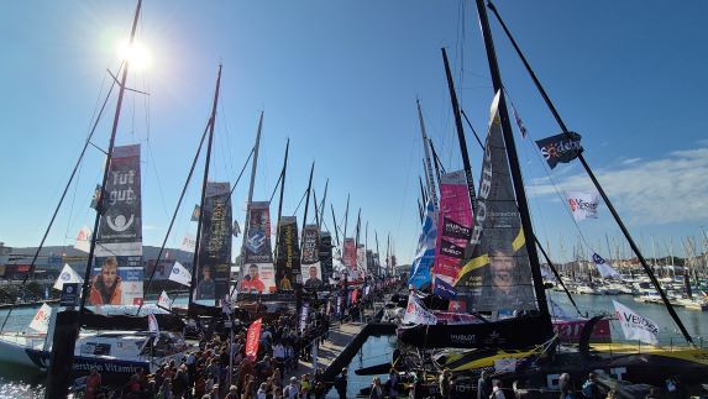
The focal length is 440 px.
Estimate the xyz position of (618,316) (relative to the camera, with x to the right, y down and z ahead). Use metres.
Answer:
(7.87, 3.50, 12.87)

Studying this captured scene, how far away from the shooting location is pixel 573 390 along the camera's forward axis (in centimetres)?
1292

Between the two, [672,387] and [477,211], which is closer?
[672,387]

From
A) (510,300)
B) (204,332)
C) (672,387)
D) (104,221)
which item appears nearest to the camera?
(672,387)

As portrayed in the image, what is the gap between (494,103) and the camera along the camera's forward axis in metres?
16.5

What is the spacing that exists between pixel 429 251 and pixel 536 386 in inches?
527

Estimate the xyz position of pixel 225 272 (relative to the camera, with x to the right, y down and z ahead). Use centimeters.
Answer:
(-785, 449, 2690)

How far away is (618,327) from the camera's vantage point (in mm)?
43728

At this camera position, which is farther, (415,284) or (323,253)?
(323,253)

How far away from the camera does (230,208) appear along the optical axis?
27.9m

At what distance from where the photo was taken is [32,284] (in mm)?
80085

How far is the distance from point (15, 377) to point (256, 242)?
15.8m

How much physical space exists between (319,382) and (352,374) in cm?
1070

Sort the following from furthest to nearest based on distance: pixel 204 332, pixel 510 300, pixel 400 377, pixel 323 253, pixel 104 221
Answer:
pixel 323 253, pixel 204 332, pixel 104 221, pixel 400 377, pixel 510 300

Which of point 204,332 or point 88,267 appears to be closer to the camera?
point 88,267

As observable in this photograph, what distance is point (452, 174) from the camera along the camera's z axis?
79.0 feet

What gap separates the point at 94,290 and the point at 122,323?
11.5ft

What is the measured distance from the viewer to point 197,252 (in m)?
26.6

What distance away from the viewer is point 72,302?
573 inches

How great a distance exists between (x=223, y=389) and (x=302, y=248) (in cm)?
3097

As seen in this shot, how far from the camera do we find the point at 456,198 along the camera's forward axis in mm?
23329

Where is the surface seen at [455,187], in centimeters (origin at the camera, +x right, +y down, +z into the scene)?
(546, -64, 2356)

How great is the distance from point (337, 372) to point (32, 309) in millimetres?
68257
